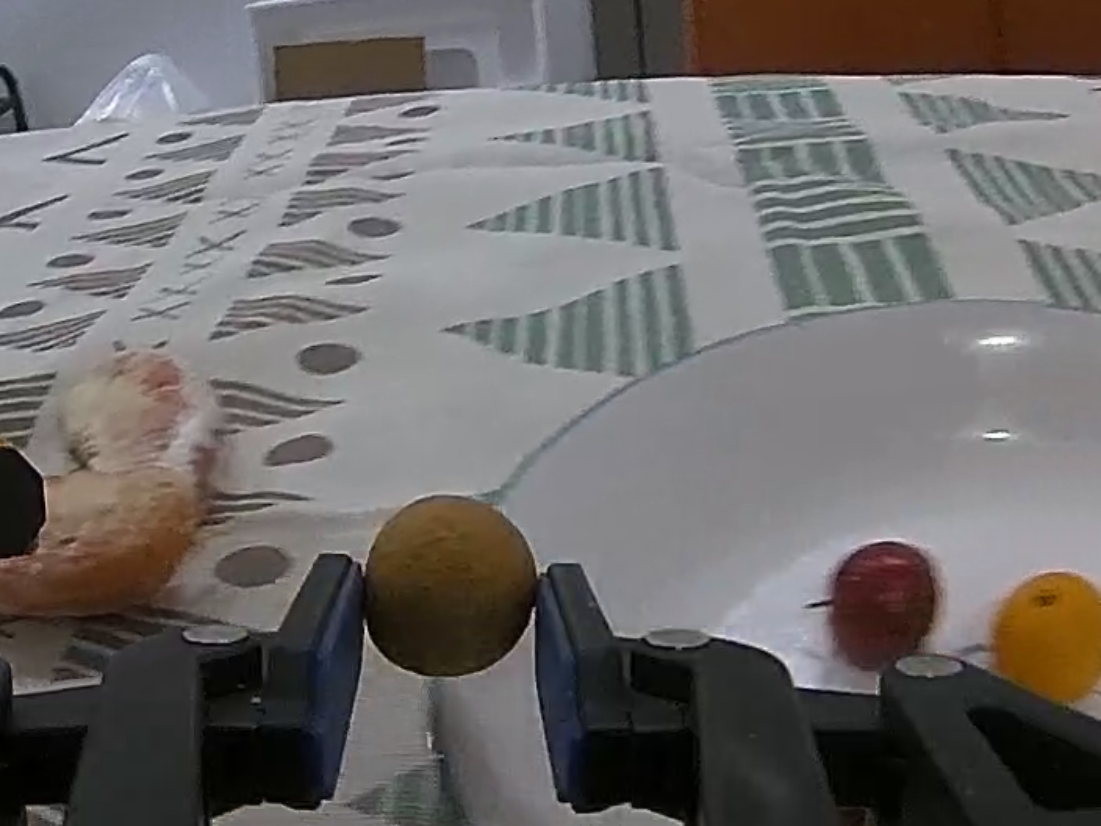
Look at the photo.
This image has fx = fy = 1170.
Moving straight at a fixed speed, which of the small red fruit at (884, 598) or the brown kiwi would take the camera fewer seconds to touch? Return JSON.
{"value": "the brown kiwi"}

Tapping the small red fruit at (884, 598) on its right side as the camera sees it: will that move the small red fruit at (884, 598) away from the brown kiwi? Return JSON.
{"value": "no"}

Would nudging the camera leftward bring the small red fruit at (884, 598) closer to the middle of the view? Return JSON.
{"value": "no"}

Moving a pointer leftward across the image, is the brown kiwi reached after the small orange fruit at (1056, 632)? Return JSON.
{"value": "yes"}

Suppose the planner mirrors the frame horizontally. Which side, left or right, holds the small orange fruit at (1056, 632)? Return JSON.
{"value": "left"}

